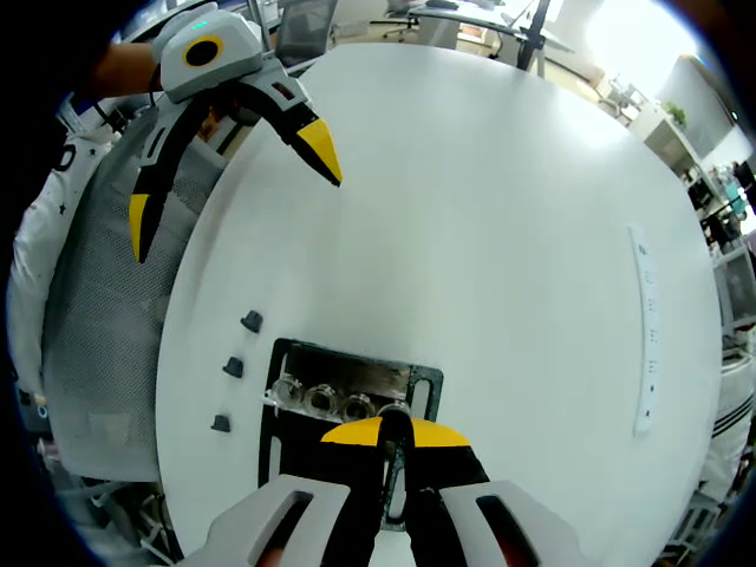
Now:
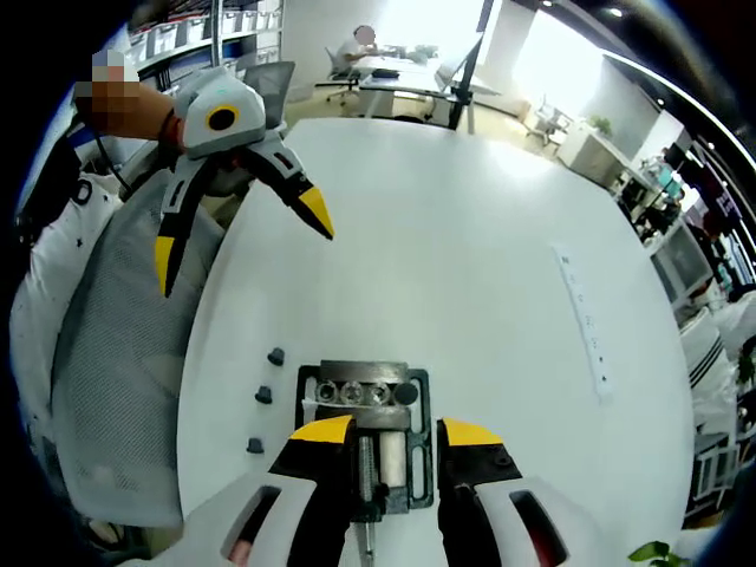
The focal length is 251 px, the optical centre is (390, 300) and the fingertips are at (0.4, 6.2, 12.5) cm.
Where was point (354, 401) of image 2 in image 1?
[322, 409]
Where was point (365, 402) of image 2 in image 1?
[338, 415]
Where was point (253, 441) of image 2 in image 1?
[219, 419]
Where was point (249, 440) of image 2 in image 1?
[216, 417]
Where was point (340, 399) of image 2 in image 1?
[304, 405]
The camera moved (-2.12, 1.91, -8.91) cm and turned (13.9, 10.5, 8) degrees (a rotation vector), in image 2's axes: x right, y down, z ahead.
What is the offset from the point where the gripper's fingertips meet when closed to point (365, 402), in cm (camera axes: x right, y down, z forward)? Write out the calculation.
Same point in image 1: (338, 415)
Lens distortion: small
Without the rotation = (338, 415) rotated by (-13.9, -10.5, -8) degrees = (300, 522)
Disparity in y = 522 − 402 = 120 px
Pixels from centre = 522 − 300 = 222 px
Depth = (focal length × move down − pixels from centre × move ahead) ÷ disparity = (251 × 1.91 − 222 × (-8.91)) ÷ 120 = (479.41 − (-1978.02)) ÷ 120 = 2457.43 ÷ 120 = 20.5 cm
Right of the camera ≈ -2.1 cm
Down from the camera ≈ 8.8 cm
Offset = (right, down, depth) − fingertips = (-2.1, 8.8, 20.5) − (0.4, 6.2, 12.5) = (-2.5, 2.6, 8.0) cm
Between the fingers? no
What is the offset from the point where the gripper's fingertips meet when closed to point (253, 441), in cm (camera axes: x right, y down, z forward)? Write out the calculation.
Same point in image 1: (219, 419)
Lens distortion: too large to triangulate
Depth ≈ 19.3 cm
Right of the camera ≈ -13.6 cm
Down from the camera ≈ 14.0 cm
Offset = (right, down, depth) − fingertips = (-13.6, 14.0, 19.3) − (0.4, 6.2, 12.5) = (-14.0, 7.8, 6.8) cm
Between the fingers? no
